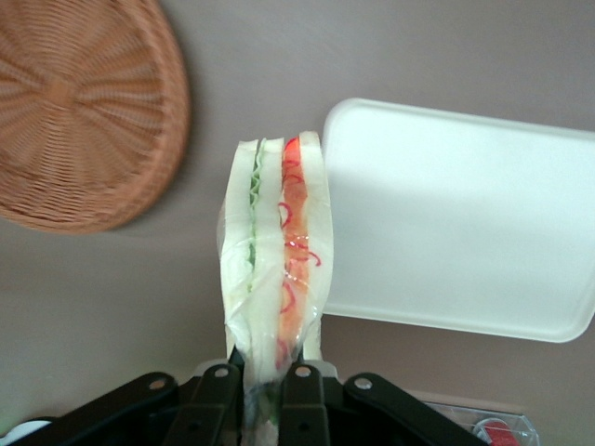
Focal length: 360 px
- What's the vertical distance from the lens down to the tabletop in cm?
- 42.0 cm
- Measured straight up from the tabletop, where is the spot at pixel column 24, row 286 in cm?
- 0.0 cm
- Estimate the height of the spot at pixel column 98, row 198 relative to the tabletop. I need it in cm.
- 2.7 cm
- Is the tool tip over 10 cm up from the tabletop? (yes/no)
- yes
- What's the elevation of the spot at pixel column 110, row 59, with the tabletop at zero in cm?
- 1.7 cm
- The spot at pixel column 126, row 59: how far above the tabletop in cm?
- 1.7 cm
